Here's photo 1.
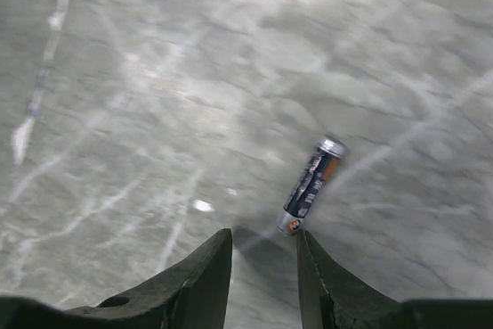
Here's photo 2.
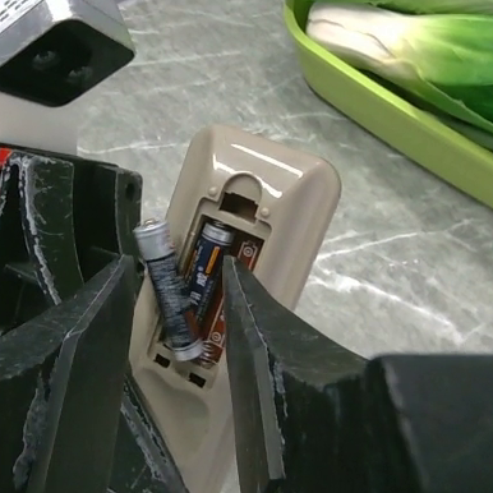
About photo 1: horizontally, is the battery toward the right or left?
right

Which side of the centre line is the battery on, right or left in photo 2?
left

